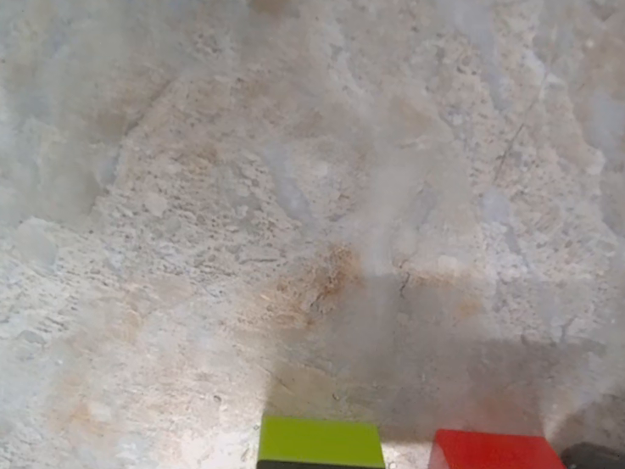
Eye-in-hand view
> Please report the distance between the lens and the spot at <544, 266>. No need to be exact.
roughly 14 centimetres
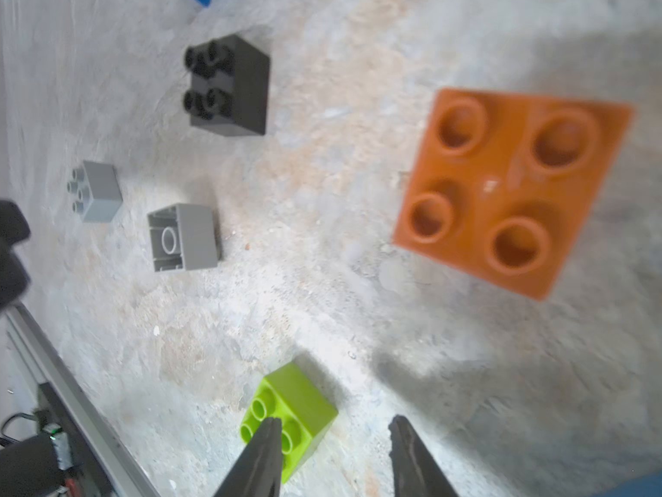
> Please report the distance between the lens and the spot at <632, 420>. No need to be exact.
roughly 7 centimetres
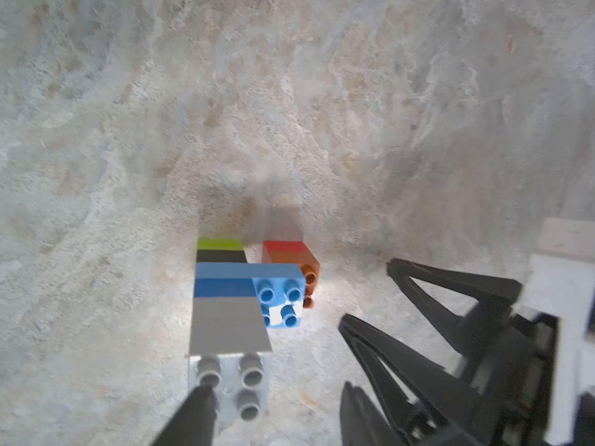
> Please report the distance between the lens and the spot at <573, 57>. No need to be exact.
roughly 25 centimetres
